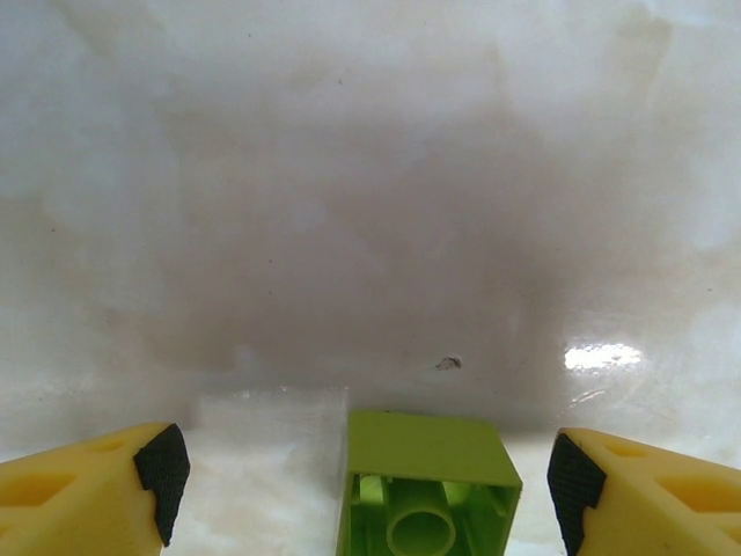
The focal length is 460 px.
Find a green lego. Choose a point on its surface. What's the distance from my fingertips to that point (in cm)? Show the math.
Where the fingertips would meet: pixel (366, 448), depth ≈ 9.4 cm
Green lego: pixel (433, 485), depth ≈ 8.8 cm
Ahead = object depth − fingertip depth = 8.8 − 9.4 = -0.6 cm
Right of the fingertips ≈ 1.3 cm
Down from the fingertips ≈ 0.5 cm
Straight-line distance = √(ahead² + right² + down²) = √((-0.6)² + 1.3² + 0.5²) = 1.5 cm
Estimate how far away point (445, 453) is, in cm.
8.7
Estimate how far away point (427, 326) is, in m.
0.097
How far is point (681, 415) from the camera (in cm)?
10.5
